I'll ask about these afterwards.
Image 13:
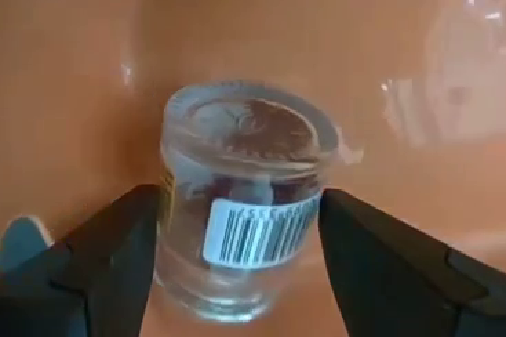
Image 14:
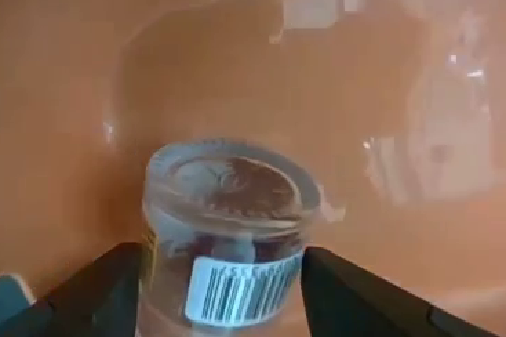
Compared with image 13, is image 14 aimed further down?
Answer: No.
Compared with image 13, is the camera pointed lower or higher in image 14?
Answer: Higher.
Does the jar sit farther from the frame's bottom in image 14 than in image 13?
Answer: No.
